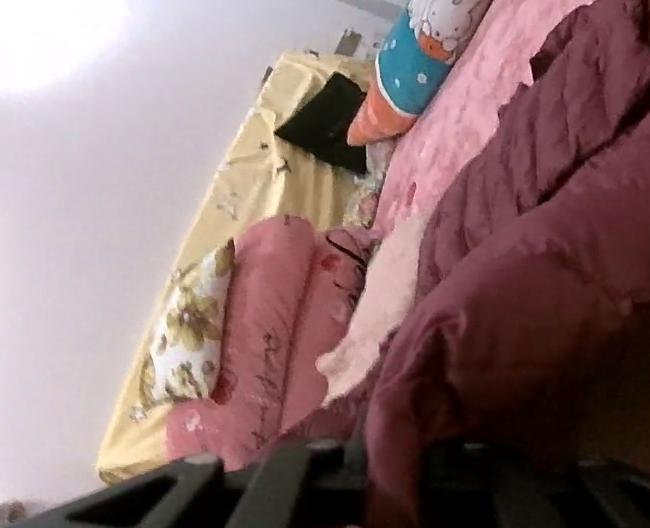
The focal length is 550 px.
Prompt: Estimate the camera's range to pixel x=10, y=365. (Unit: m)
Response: About 1.47 m.

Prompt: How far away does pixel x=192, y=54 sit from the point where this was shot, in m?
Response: About 2.17 m.

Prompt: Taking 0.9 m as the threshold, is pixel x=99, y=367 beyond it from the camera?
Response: Yep.

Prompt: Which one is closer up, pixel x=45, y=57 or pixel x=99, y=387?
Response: Pixel x=99, y=387.

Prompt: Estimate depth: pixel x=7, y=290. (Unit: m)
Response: About 1.57 m.

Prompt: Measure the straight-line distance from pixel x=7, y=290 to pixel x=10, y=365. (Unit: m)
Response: About 0.25 m.

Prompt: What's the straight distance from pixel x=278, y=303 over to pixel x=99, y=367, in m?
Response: About 0.73 m.

